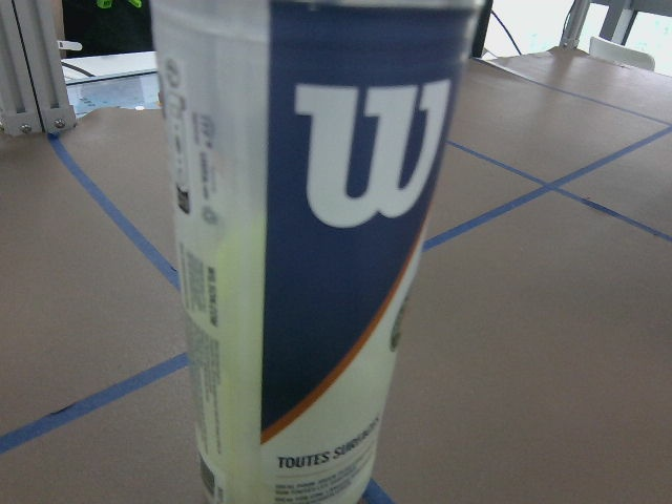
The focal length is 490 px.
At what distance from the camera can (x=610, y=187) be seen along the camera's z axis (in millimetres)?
537

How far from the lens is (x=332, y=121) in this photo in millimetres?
106

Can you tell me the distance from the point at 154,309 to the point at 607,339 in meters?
0.301

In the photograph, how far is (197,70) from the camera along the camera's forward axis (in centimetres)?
10.7

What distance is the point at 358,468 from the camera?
18.9cm

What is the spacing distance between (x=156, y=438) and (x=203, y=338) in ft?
0.385

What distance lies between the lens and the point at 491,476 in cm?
23.8

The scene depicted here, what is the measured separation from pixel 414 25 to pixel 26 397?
0.261 m

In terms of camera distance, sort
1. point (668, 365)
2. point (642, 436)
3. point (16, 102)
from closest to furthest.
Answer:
point (642, 436), point (668, 365), point (16, 102)

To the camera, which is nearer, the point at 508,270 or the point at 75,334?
the point at 75,334

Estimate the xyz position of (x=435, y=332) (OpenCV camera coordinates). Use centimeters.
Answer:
(6.5, 5.1, 31.9)

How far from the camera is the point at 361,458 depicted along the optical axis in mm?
187

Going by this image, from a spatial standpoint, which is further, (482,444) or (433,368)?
(433,368)

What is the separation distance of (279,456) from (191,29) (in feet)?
0.435

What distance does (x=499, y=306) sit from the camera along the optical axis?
0.348 metres

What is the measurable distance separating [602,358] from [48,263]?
379mm

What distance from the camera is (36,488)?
21.3 centimetres

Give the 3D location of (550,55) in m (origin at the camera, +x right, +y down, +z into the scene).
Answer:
(0.486, -0.450, 1.100)

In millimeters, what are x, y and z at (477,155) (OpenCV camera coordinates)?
(167, -116, 578)

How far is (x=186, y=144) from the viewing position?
120 mm

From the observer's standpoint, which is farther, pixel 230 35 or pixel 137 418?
pixel 137 418

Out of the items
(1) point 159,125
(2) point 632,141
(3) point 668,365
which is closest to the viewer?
(3) point 668,365

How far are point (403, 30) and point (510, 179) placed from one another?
46.8 cm
